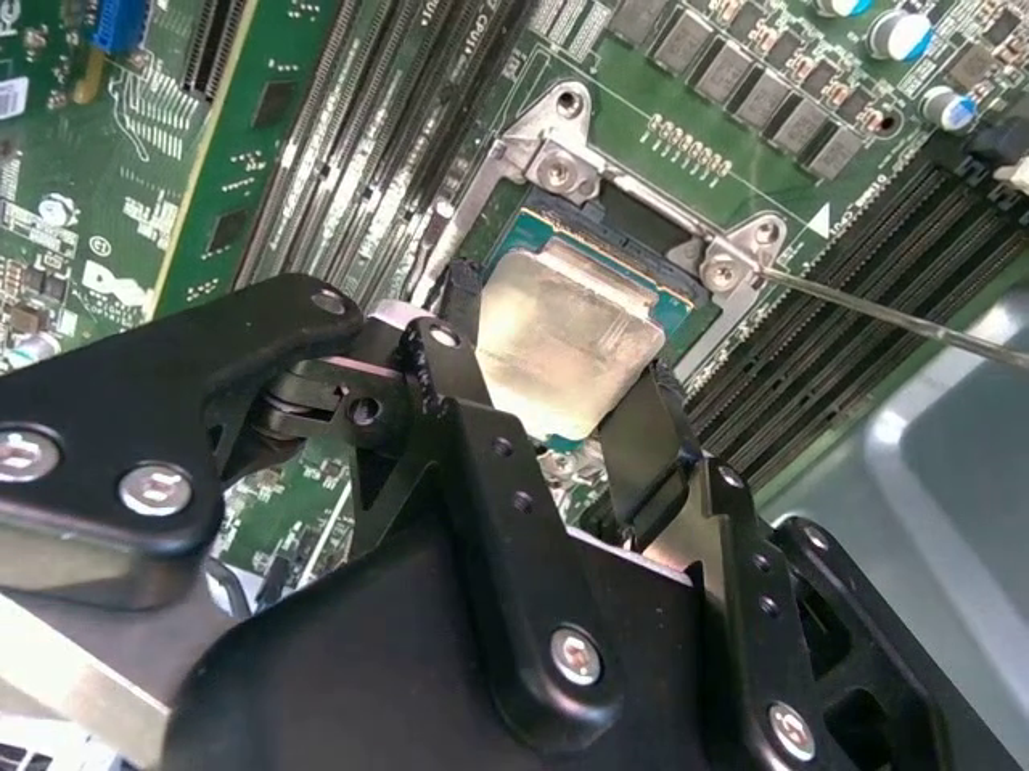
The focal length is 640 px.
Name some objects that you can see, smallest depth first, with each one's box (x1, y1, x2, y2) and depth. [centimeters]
1. silver cylindrical capacitor: [867, 10, 934, 61]; 12.0 cm
2. black memory slot: [180, 0, 246, 101]; 12.4 cm
3. silver cylindrical capacitor: [921, 85, 978, 132]; 12.8 cm
4. green circuit board: [450, 0, 1026, 271]; 13.6 cm
5. green computer motherboard: [0, 0, 1029, 586]; 14.5 cm
6. green circuit board: [0, 0, 334, 350]; 14.9 cm
7. silver cylindrical capacitor: [5, 332, 61, 369]; 16.9 cm
8. green circuit board: [214, 440, 354, 588]; 20.9 cm

